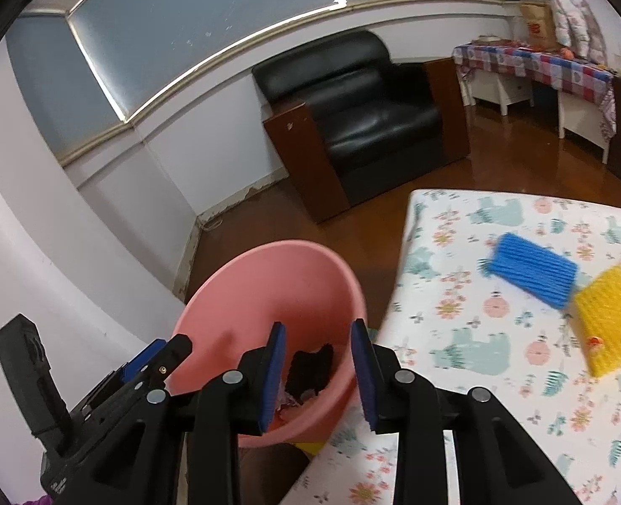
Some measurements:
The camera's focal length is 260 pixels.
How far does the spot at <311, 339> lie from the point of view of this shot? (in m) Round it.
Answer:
That's 0.41 m.
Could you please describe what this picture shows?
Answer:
A black gripper is held over a room where a pink tub with dark fabric inside stands beside a table with a patterned cover and folded blue and yellow cloths, with a black armchair in the background.
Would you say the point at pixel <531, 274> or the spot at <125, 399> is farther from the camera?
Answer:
The more distant is the point at pixel <531, 274>.
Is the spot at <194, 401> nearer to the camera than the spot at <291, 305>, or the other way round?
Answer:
the spot at <194, 401>
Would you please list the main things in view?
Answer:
Pink tub, dark fabric, blue cloth, yellow cloth, covered tables, black armchair, cardboard box, black gripper.
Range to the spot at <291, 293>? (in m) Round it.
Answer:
0.34 m, roughly.
